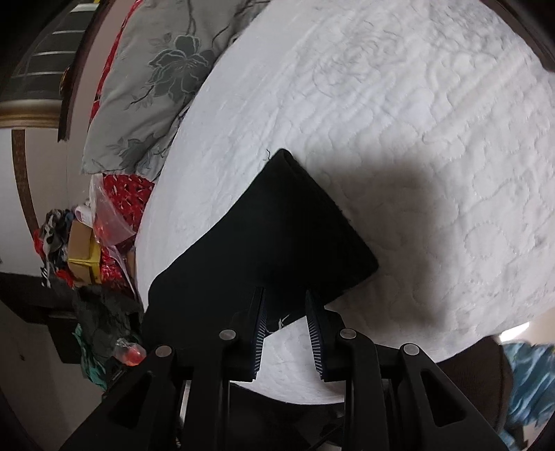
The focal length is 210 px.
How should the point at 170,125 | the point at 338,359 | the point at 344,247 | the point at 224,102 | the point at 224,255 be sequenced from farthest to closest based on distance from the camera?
the point at 170,125
the point at 224,102
the point at 224,255
the point at 344,247
the point at 338,359

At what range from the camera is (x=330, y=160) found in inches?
5.15

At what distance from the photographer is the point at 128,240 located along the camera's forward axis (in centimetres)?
73.5

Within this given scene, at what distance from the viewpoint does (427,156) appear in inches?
3.44

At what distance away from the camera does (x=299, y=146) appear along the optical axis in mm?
149

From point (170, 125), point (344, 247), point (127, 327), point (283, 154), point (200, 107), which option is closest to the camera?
point (344, 247)

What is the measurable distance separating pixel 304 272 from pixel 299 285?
1.0 cm

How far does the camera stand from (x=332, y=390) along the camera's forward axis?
0.460ft

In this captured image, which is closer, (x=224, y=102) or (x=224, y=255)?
(x=224, y=255)

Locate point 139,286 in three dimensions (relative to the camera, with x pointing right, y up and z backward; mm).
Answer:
(-530, -182, -649)

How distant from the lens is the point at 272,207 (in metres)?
0.162

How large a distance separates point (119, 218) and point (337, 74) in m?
0.847

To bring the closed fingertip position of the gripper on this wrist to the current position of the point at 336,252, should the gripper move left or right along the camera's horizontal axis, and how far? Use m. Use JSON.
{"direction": "right", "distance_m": 0.031}

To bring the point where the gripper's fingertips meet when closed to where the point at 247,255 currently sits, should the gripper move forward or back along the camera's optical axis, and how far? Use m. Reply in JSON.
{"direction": "forward", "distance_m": 0.049}

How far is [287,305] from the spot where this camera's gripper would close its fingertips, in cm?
2.4

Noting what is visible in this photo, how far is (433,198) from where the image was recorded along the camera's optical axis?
8.7 centimetres

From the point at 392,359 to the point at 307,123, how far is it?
15.7 cm

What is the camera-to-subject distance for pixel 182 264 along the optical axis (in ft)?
0.883

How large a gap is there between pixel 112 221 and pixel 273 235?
0.824 metres

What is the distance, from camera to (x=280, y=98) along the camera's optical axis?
0.164 metres

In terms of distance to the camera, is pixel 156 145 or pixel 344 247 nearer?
pixel 344 247

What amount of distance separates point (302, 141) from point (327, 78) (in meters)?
0.058

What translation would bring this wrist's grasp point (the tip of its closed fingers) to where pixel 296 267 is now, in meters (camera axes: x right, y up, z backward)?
(0.009, 0.016, -0.014)

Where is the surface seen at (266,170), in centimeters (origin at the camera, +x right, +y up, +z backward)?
(-1.3, 5.5, -16.9)

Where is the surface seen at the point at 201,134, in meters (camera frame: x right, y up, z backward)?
(-0.121, 0.155, -0.278)

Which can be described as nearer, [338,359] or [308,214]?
[338,359]

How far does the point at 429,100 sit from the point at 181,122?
48.9 cm
